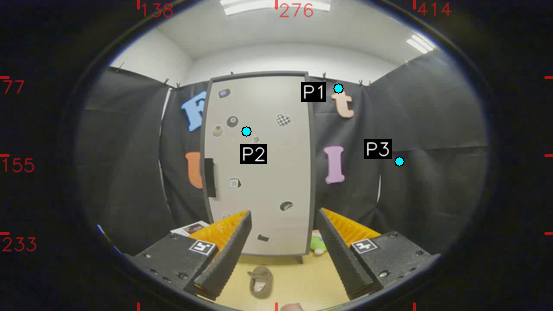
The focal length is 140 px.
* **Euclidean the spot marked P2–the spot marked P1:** 1.008 m
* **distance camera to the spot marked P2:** 0.444 m
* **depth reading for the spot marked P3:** 0.794 m
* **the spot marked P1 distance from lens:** 0.983 m
